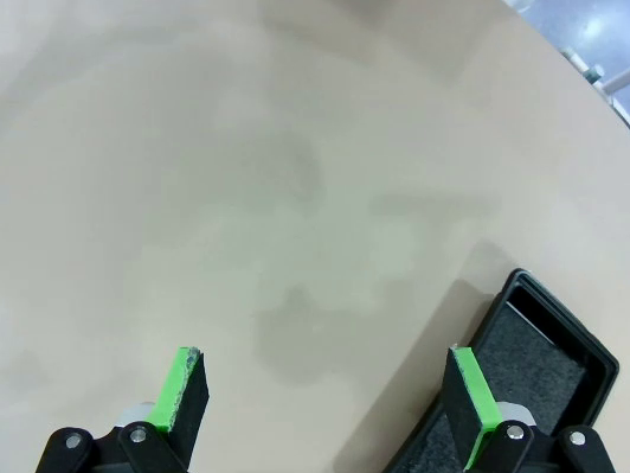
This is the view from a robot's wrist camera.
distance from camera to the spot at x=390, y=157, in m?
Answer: 0.280 meters
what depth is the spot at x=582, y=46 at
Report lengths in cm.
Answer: 131.4 centimeters
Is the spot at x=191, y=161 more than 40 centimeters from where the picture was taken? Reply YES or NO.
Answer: NO
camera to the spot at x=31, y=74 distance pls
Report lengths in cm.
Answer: 24.6 centimeters
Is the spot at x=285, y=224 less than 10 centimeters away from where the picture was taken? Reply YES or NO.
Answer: NO
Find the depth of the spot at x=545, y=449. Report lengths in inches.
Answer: 3.9 inches
